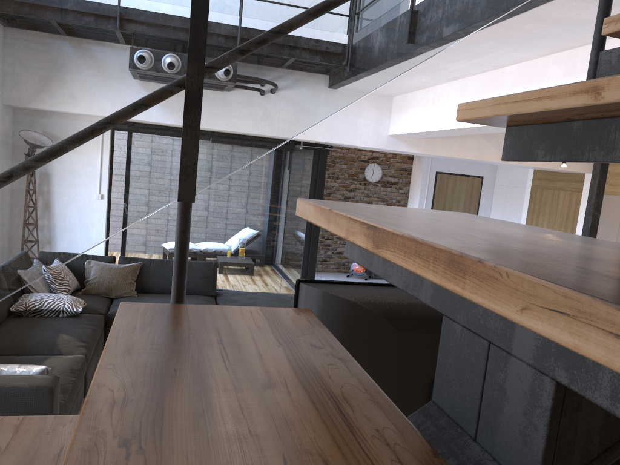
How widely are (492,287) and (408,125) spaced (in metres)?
5.80

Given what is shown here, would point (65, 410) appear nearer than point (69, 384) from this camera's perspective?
Yes

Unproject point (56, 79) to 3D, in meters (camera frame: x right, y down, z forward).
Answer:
(-0.39, -0.25, 0.82)

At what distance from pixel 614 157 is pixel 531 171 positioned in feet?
27.8

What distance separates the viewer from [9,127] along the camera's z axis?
32.0 inches

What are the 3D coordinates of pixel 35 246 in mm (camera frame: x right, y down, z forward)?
(-433, 8, 847)

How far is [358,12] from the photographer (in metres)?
0.92

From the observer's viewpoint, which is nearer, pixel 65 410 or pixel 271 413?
pixel 271 413

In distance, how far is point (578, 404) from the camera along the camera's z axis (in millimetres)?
404

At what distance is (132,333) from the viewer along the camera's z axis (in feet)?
2.27

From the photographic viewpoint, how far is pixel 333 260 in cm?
1032

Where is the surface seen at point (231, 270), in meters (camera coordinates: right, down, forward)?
(-1.03, 0.39, 7.07)

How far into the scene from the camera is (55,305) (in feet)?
13.7

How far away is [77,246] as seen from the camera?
2.83 feet

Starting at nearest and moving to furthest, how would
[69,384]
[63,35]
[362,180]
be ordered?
1. [63,35]
2. [69,384]
3. [362,180]

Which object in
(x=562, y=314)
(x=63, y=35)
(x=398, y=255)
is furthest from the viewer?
(x=63, y=35)

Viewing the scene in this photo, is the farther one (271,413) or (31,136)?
(31,136)

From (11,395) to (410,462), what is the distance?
8.44 feet

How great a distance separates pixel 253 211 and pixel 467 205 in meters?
5.04

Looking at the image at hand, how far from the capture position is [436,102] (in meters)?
5.30

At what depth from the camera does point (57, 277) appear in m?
4.61

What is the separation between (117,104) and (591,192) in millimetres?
5549

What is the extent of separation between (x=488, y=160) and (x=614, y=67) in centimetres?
604
